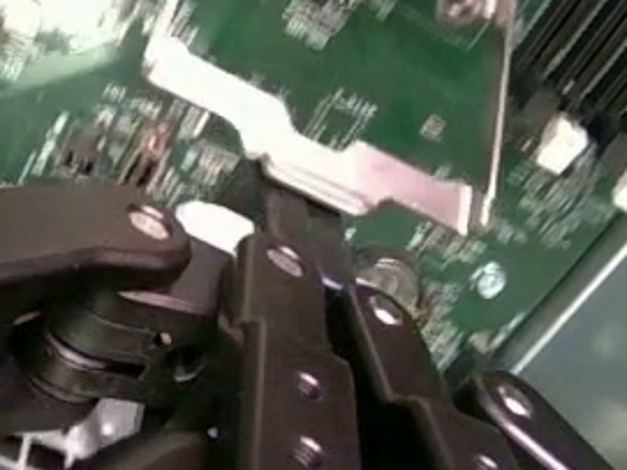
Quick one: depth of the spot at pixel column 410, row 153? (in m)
0.208 m
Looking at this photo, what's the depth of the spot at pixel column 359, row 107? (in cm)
20.1 cm
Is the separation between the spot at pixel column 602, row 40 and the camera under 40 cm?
yes
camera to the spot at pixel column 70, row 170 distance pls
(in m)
0.201 m
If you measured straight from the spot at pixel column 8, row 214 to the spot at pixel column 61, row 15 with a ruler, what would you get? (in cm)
9.3 cm
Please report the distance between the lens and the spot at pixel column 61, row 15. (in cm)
18.3 cm
